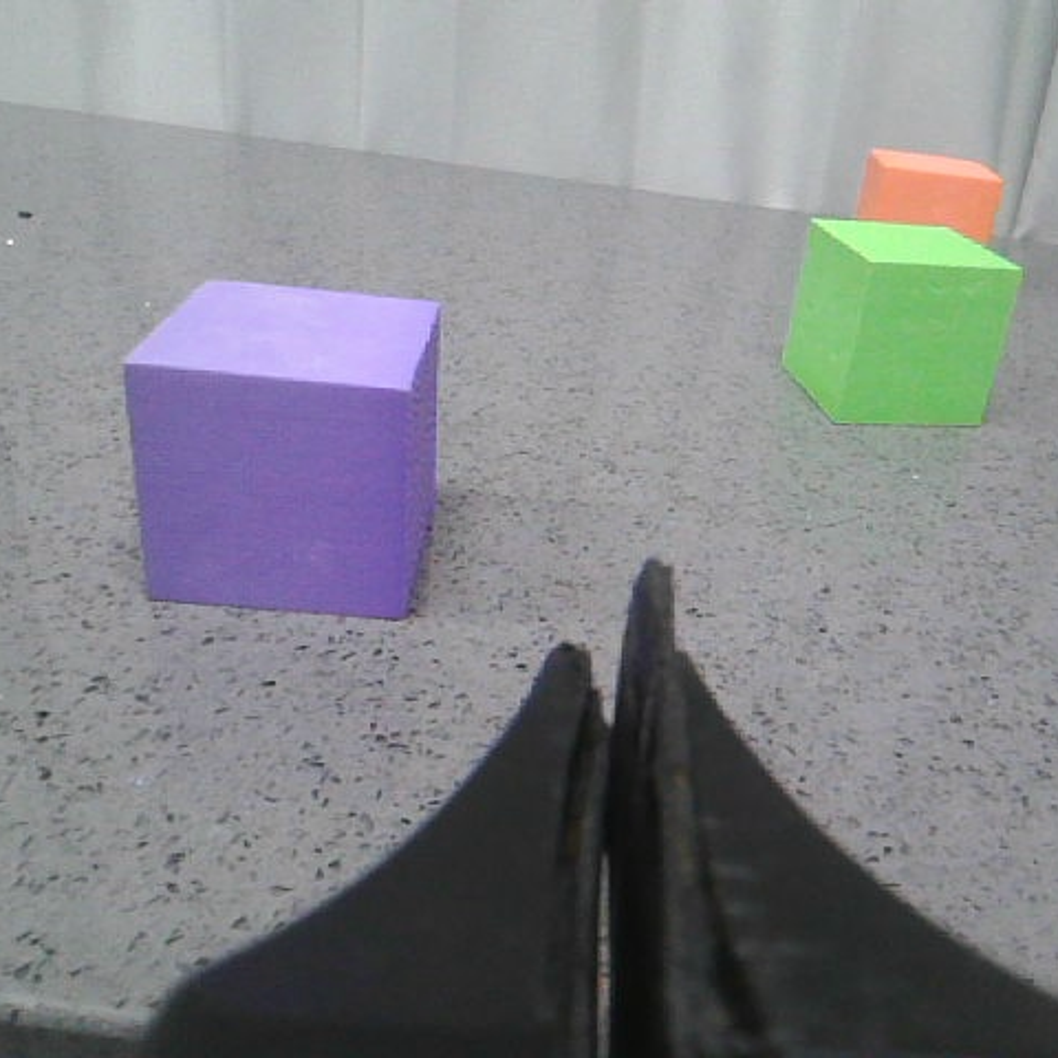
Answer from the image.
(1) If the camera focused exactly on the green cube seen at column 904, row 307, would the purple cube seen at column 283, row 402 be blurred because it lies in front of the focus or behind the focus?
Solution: In front of the focus.
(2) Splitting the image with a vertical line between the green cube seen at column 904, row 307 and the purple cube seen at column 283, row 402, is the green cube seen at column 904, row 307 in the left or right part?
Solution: Right.
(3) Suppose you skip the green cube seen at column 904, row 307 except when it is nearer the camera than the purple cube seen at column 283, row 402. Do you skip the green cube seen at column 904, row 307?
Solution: Yes.
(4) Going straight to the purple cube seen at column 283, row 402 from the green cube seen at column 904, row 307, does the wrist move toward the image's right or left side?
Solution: Left.
